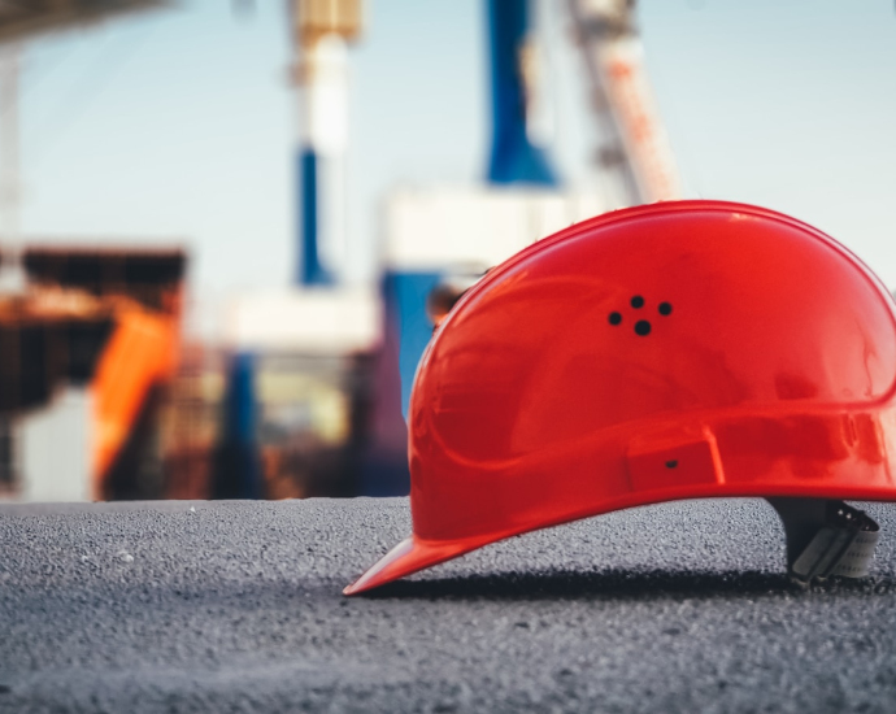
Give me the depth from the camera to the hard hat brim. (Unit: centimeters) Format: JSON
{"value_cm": 77.1}
